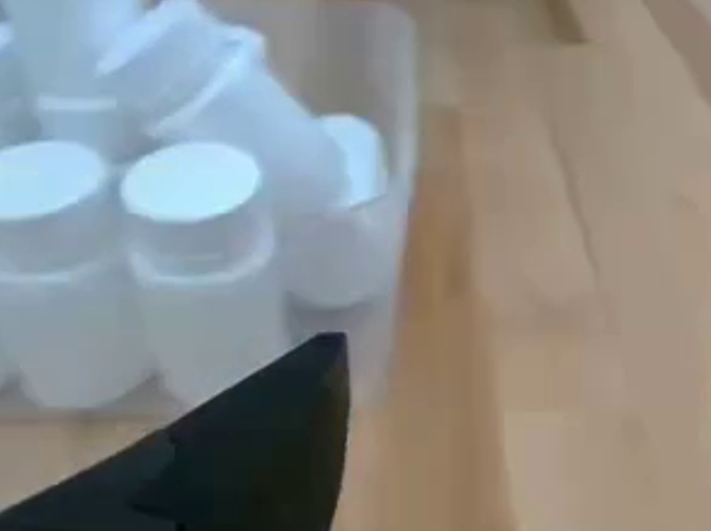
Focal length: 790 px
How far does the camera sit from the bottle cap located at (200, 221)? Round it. 19 cm
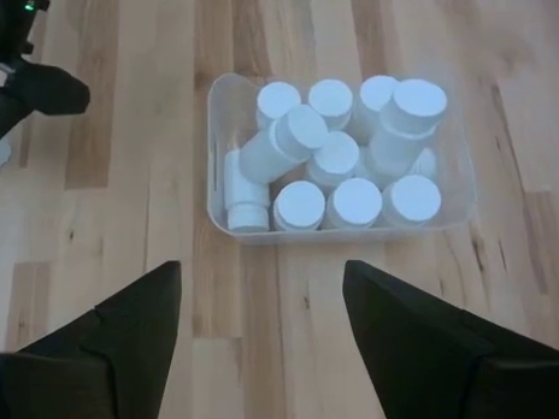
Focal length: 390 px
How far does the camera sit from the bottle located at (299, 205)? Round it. 29 cm
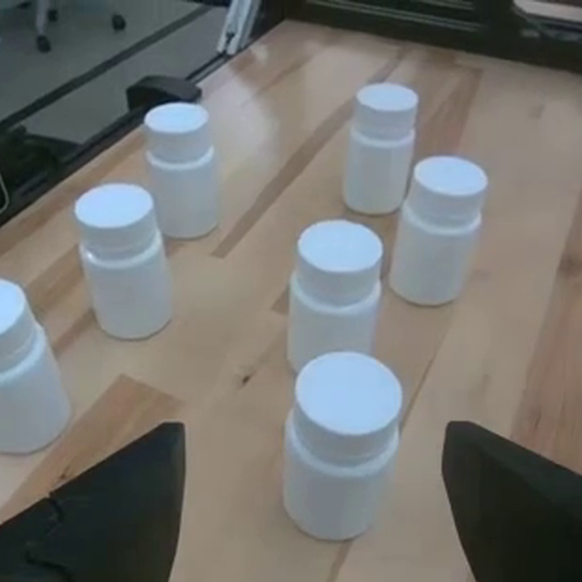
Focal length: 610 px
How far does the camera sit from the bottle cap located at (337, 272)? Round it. 25 cm
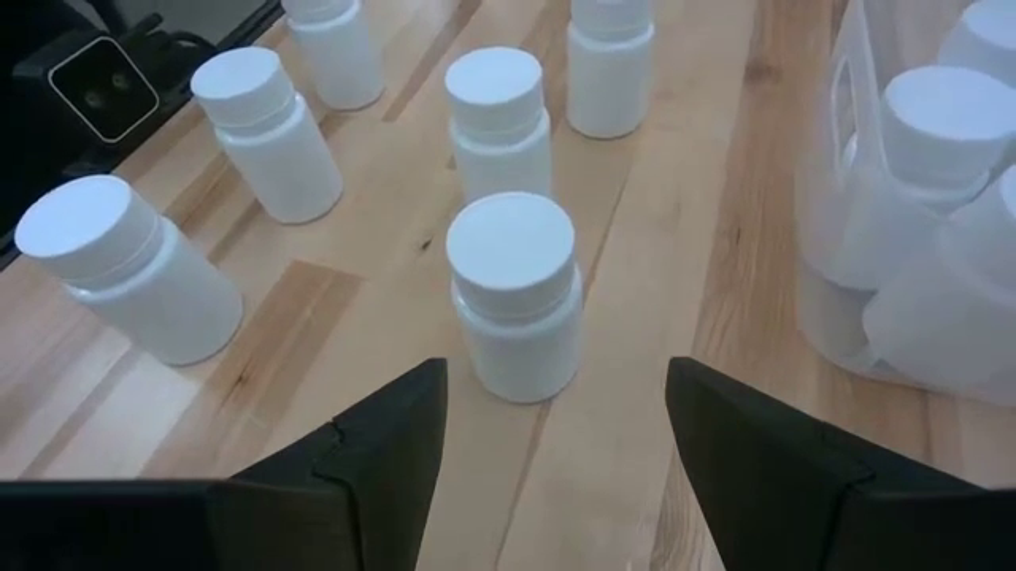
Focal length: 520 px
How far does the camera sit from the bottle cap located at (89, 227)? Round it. 16 cm
